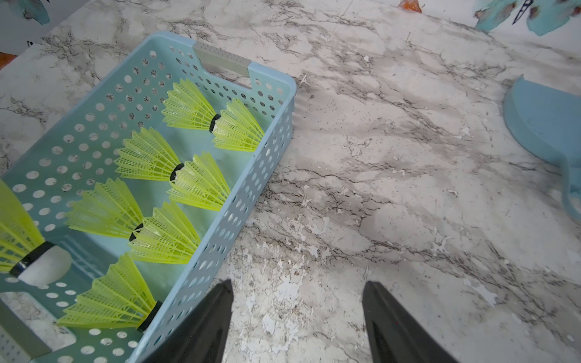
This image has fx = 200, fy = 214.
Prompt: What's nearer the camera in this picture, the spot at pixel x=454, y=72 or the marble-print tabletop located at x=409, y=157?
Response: the marble-print tabletop located at x=409, y=157

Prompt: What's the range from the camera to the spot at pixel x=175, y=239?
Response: 7.9 inches

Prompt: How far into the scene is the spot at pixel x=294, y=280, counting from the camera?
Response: 8.8 inches

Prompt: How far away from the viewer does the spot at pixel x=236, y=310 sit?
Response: 8.5 inches

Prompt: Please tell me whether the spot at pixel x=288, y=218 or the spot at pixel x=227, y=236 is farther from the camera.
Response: the spot at pixel x=288, y=218

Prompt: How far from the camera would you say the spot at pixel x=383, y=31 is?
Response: 14.0 inches

